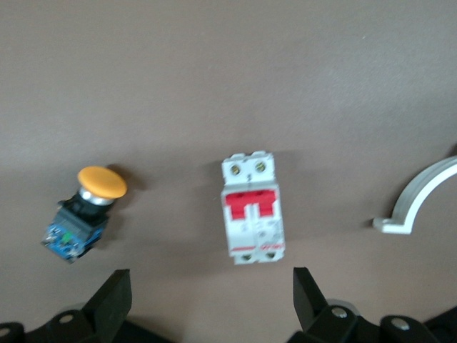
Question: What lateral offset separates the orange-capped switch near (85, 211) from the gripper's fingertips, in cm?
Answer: Should be 10.9 cm to the left.

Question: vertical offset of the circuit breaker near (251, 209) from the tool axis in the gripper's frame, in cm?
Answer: The up/down offset of the circuit breaker near (251, 209) from the tool axis, in the tool frame, is 3.5 cm up.

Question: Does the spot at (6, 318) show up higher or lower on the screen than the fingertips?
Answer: In the photo, the spot at (6, 318) appears lower than the fingertips.

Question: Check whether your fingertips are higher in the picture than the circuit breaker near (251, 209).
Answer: No.

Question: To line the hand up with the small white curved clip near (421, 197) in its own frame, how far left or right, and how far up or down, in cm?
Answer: Move 15.8 cm to the right and 3.5 cm up.

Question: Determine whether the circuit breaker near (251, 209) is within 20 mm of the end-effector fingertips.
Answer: no

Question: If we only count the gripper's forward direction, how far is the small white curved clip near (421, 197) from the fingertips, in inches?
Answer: Approx. 1.9 in.

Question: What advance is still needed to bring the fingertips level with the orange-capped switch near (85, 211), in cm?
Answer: Estimated 6.8 cm.

